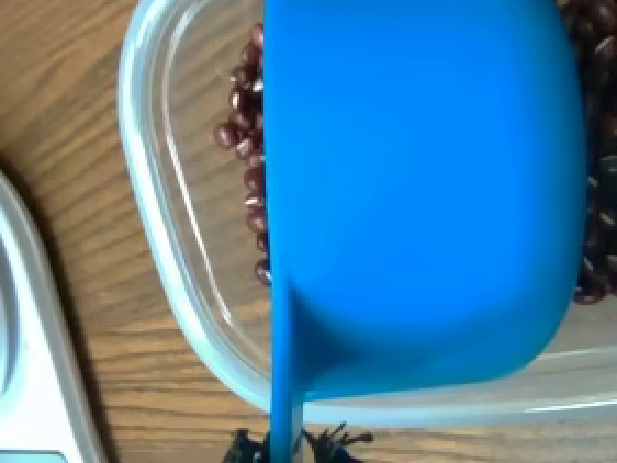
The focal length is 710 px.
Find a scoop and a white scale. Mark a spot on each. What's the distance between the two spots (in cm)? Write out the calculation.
Scoop: at (424, 95), depth ≈ 10.4 cm
White scale: at (14, 455), depth ≈ 34.6 cm
Gap across the image ≈ 20.8 cm
Depth gap = 34.6 − 10.4 = 24.2 cm
Total distance = √(gap across the image² + depth gap²) = √(20.8² + 24.2²) = 31.9 cm
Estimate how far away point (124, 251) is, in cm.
30.4
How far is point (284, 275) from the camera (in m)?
0.099
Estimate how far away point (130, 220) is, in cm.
29.9
